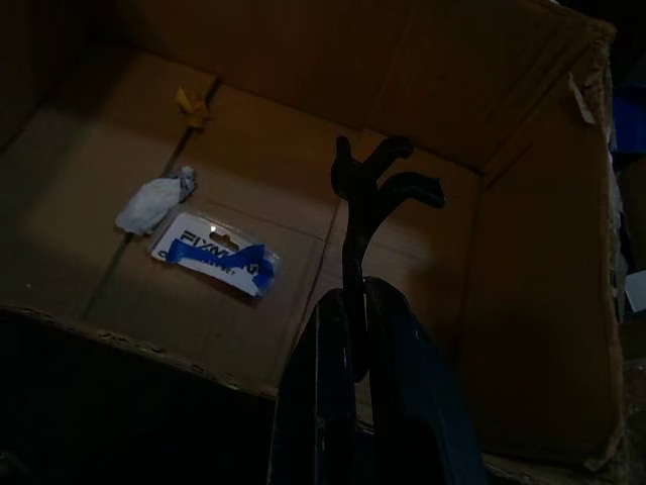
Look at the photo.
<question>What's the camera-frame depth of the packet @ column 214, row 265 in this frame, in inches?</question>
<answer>Depth: 13.1 in.</answer>
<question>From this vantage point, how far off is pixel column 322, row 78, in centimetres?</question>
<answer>Its depth is about 37.3 cm.</answer>
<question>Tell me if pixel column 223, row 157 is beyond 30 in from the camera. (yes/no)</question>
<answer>no</answer>
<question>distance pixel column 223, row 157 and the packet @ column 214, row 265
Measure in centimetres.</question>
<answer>Somewhere around 10.8 cm.</answer>
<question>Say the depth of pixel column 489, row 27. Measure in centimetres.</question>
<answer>The depth is 29.8 cm.</answer>
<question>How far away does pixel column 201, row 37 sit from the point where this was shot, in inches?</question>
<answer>Pixel column 201, row 37 sits about 14.8 in away.</answer>
